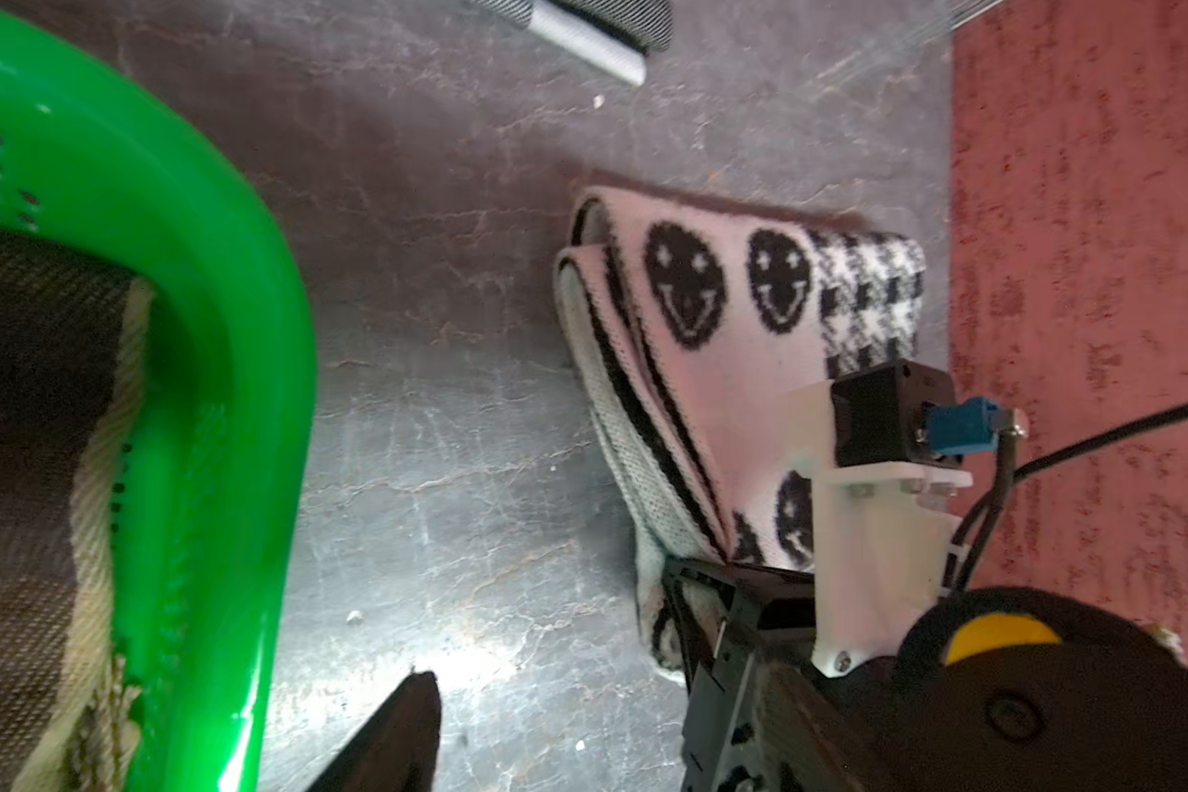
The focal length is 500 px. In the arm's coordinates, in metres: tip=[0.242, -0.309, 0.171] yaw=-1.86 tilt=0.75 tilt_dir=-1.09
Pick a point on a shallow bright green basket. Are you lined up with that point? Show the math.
Shallow bright green basket: at (38, 148)
Where the gripper would land, going straight down: (404, 536)
Gap right in the image ≈ -0.097 m
Gap up in the image ≈ 0.106 m
Image right, in the arm's axes = (cos(yaw), sin(yaw)) = (cos(-1.86), sin(-1.86)) = (-0.285, -0.958)
Image up, in the arm's axes = (-sin(yaw), cos(yaw)) = (0.958, -0.285)
Move = gap right × image right + gap up × image up = -0.097 × (-0.285, -0.958) + 0.106 × (0.958, -0.285) = (0.129, 0.063) m
Goal = tip + move = (0.242, -0.309) + (0.129, 0.063) = (0.371, -0.246) m
Distance to move = √(0.129² + 0.063²) = 0.144 m
Lined up (within 0.02 m)? 0.144 ≥ 0.02, so no
